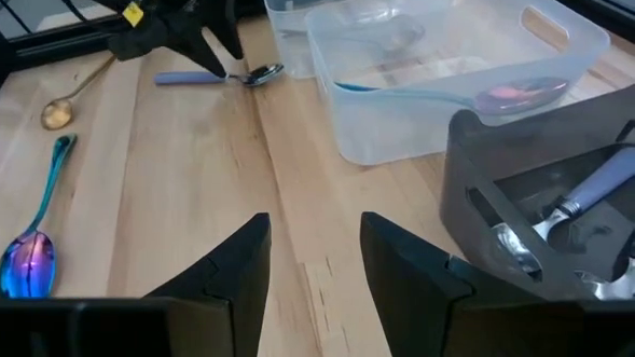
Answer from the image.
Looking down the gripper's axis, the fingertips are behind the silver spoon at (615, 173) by 5.1 inches.
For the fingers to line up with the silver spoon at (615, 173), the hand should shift 8.5 inches right.
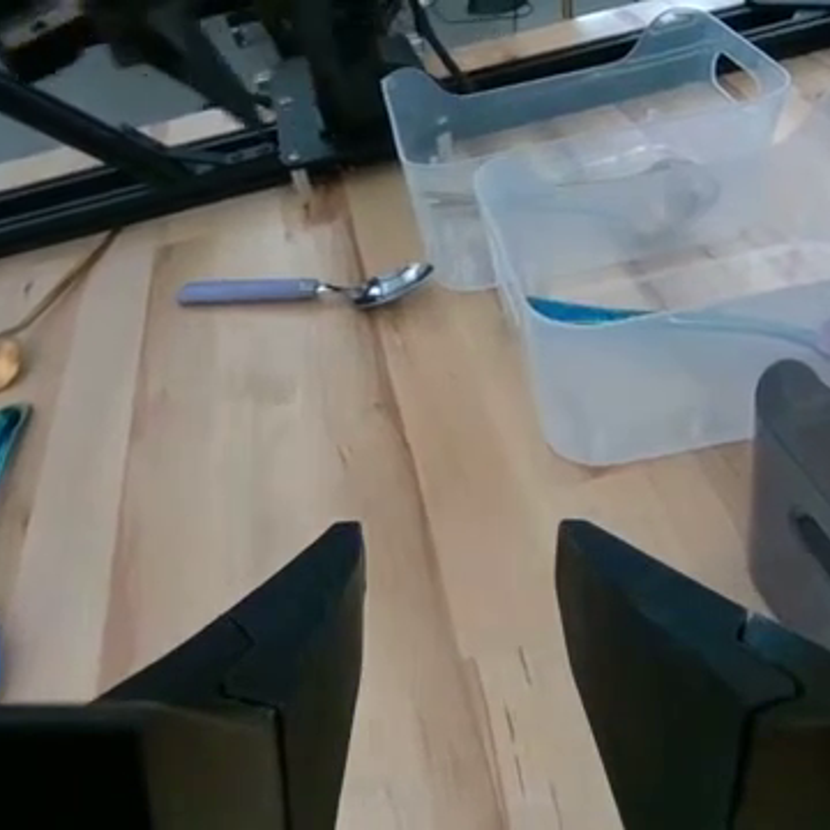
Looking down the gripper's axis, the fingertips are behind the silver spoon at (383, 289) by 12.6 inches.
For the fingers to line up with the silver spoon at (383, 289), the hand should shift 0.8 inches left.
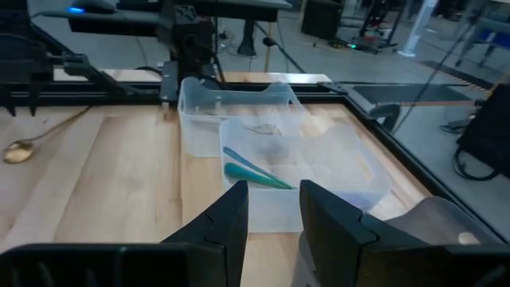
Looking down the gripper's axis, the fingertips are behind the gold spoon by 9.8 inches.
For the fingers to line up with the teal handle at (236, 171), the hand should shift 1.5 inches left.
